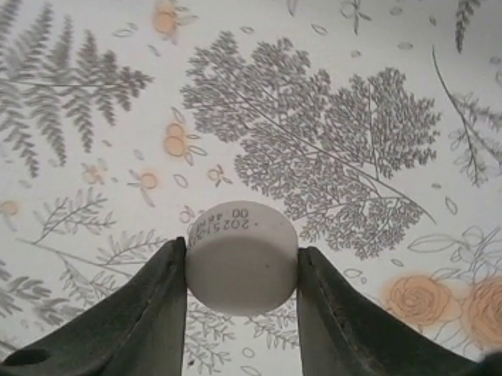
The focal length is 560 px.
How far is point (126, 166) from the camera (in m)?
0.290
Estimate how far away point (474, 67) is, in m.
0.238
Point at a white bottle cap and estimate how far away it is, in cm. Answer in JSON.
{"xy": [241, 243], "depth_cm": 13.6}
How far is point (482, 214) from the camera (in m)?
0.253
